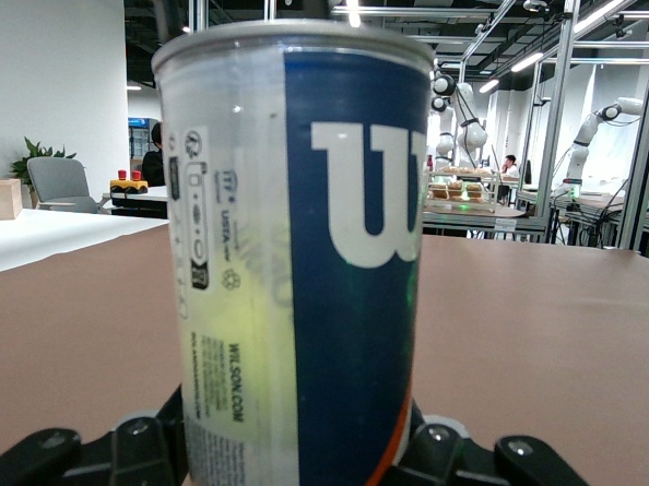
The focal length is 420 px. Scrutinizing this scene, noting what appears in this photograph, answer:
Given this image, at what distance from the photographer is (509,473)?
0.325 feet

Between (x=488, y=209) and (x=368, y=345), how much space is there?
6.154ft

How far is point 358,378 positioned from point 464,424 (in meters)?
0.263

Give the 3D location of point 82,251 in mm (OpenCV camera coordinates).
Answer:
(-446, 16, 774)

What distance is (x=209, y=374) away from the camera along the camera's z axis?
98 millimetres

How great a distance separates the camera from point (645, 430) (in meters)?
0.318

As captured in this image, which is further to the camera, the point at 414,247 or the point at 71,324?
the point at 71,324

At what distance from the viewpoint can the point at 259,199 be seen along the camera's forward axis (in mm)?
86

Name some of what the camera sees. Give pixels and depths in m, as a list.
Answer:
- can [297,251]: 0.088 m

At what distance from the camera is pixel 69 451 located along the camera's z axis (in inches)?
4.06

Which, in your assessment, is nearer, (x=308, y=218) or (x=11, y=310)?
(x=308, y=218)

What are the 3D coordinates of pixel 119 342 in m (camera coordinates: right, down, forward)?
(-0.204, 0.099, 0.419)

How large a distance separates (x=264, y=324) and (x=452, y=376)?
0.341 meters

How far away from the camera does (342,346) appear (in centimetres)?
9.3

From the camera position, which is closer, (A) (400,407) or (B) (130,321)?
(A) (400,407)

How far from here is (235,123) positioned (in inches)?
3.30

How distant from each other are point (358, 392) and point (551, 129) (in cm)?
188.5

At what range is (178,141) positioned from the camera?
0.090 m
